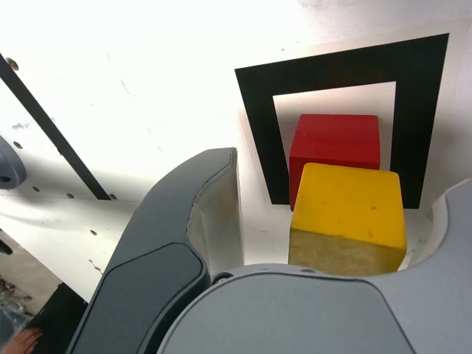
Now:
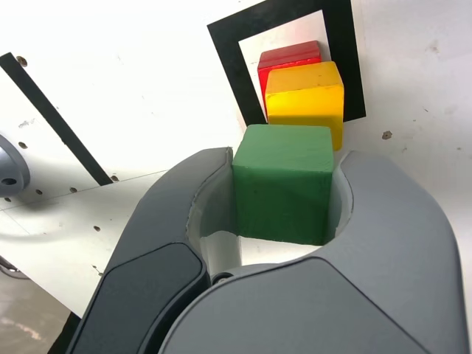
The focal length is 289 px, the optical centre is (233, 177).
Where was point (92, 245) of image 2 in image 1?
[89, 244]
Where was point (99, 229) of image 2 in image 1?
[96, 234]
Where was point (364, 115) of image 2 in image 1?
[418, 207]
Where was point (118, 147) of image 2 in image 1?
[118, 170]
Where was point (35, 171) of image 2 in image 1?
[30, 170]
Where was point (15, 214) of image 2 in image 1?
[13, 200]
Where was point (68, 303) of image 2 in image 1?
[65, 279]
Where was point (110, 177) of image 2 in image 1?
[109, 194]
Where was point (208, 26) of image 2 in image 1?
[236, 70]
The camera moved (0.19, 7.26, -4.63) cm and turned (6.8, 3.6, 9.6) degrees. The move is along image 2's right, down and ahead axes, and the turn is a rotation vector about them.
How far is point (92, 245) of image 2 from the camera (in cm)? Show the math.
Same point in image 1: (89, 244)
Lens distortion: small
Without the rotation = (89, 244) rotated by (-6.8, -3.6, -9.6) degrees = (76, 311)
Shift in y = 311 - 245 = 66 px
Pixels from centre = 311 - 177 = 134 px
Depth = (focal length * move down - pixels from centre * move ahead) / shift = (289 * 7.26 - 134 * (-4.63)) / 66 = (2098.14 - (-620.42)) / 66 = 2718.56 / 66 = 41.2 cm
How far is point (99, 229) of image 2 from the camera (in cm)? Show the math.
Same point in image 1: (96, 234)
Lens distortion: small
Without the rotation = (96, 234) rotated by (-6.8, -3.6, -9.6) degrees = (83, 299)
Shift in y = 299 - 229 = 70 px
Pixels from centre = 299 - 177 = 122 px
Depth = (focal length * move down - pixels from centre * move ahead) / shift = (289 * 7.26 - 122 * (-4.63)) / 70 = (2098.14 - (-564.86)) / 70 = 2663 / 70 = 38.0 cm
